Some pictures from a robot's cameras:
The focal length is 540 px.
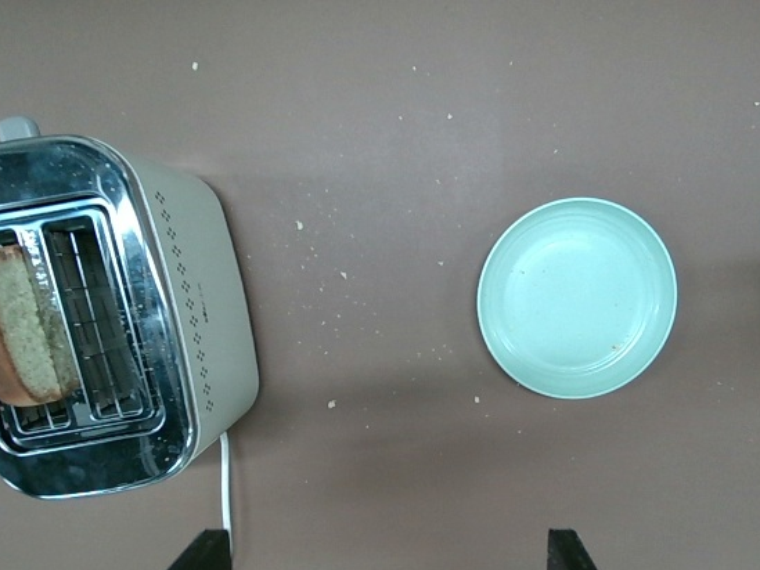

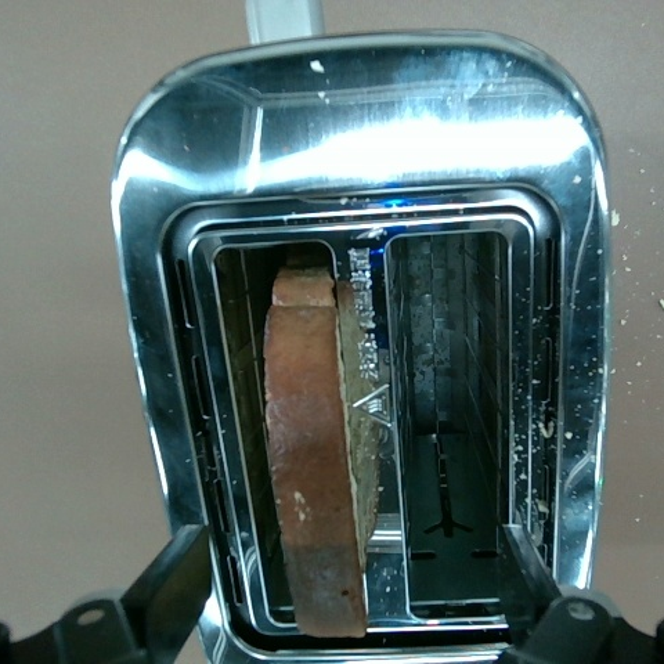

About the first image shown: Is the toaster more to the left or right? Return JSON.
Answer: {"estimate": "left"}
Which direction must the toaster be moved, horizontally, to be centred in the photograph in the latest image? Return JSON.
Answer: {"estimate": "left"}
